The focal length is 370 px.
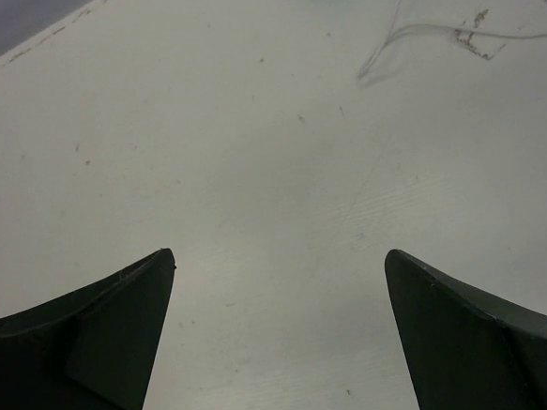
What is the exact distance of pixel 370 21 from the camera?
1.212ft

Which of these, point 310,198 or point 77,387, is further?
point 310,198

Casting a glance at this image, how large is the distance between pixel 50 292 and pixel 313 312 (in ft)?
1.080

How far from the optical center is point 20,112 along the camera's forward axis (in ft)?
1.644

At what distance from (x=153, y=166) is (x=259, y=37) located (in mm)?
186

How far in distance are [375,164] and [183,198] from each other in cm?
20.8

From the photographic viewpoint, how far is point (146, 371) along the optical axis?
4.82 inches

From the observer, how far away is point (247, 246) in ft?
1.254

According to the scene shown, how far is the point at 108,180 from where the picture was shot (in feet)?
1.460

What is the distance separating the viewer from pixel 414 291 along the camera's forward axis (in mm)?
116

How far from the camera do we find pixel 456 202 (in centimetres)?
32.6

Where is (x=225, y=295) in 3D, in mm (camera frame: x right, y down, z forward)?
(-50, 94, 383)

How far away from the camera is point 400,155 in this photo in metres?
0.346

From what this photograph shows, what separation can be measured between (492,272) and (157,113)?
0.385 meters

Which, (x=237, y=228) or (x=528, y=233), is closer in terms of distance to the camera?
(x=528, y=233)

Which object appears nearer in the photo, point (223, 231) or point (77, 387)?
point (77, 387)

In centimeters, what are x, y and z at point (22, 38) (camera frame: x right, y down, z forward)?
(-34.9, -23.1, 52.2)
